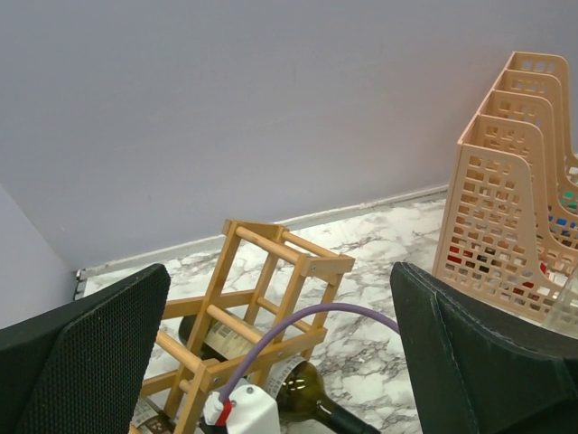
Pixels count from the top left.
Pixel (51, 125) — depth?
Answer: 0.614 metres.
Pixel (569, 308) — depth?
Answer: 0.462 metres.
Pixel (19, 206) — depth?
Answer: 0.691 metres.
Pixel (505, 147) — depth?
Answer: 0.536 metres.
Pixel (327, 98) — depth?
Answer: 0.673 metres.
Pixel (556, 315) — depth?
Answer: 0.487 metres.
